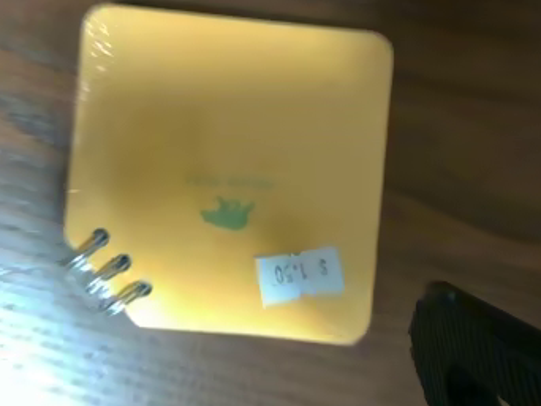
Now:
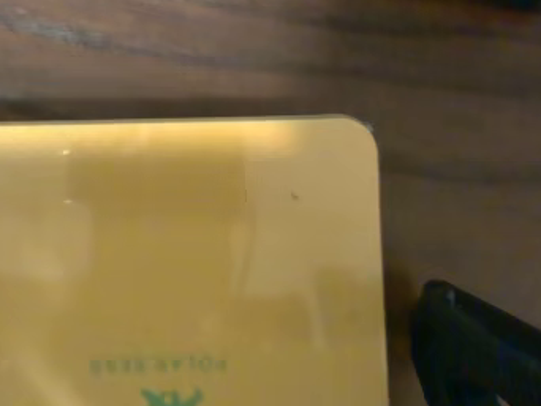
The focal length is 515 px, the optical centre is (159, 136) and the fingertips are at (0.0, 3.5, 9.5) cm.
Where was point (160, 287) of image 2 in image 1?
[236, 131]
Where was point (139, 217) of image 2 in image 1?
[229, 82]
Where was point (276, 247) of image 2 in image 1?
[317, 115]
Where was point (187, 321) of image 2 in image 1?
[251, 155]
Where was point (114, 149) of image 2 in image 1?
[217, 35]
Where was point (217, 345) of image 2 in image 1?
[269, 173]
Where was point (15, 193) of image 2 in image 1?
[146, 56]
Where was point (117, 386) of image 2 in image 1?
[200, 193]
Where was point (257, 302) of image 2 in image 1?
[299, 149]
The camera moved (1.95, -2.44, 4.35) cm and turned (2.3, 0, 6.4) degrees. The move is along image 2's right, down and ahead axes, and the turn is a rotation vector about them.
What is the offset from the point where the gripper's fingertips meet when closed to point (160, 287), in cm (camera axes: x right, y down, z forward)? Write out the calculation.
Same point in image 1: (236, 131)
Lens distortion: small
Without the rotation = (236, 131) rotated by (-2.3, 0, -6.4) degrees = (236, 143)
Shift in y = 143 − 287 = -144 px
Pixels from centre = 143 − 136 = 7 px
Depth = (focal length × move down − pixels from centre × move ahead) ÷ shift = (515 × (-2.44) − 7 × 4.35) ÷ (-144) = (-1256.6 − 30.45) ÷ (-144) = -1287.05 ÷ (-144) = 8.9 cm
Right of the camera = (x − centre x) × depth ÷ focal length = (160 − 159) × 8.9 ÷ 515 = 0.0 cm
Down from the camera = (y − centre y) × depth ÷ focal length = (287 − 136) × 8.9 ÷ 515 = 2.6 cm
Offset = (right, down, depth) − fingertips = (0.0, 2.6, 8.9) − (0.0, 3.5, 9.5) = (0.0, -0.9, -0.6) cm
Would the fingertips close on that exact spot? yes
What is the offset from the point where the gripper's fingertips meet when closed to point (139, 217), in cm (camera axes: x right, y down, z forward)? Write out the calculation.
Same point in image 1: (229, 82)
Lens distortion: small
Without the rotation = (229, 82) rotated by (-2.3, 0, -6.4) degrees = (223, 95)
Shift in y = 95 − 217 = -122 px
Pixels from centre = 95 − 136 = -41 px
Depth = (focal length × move down − pixels from centre × move ahead) ÷ shift = (515 × (-2.44) − (-41) × 4.35) ÷ (-122) = (-1256.6 − (-178.35)) ÷ (-122) = -1078.25 ÷ (-122) = 8.8 cm
Right of the camera = (x − centre x) × depth ÷ focal length = (139 − 159) × 8.8 ÷ 515 = -0.3 cm
Down from the camera = (y − centre y) × depth ÷ focal length = (217 − 136) × 8.8 ÷ 515 = 1.4 cm
Offset = (right, down, depth) − fingertips = (-0.3, 1.4, 8.8) − (0.0, 3.5, 9.5) = (-0.3, -2.1, -0.7) cm
Would the fingertips close on that exact spot? no
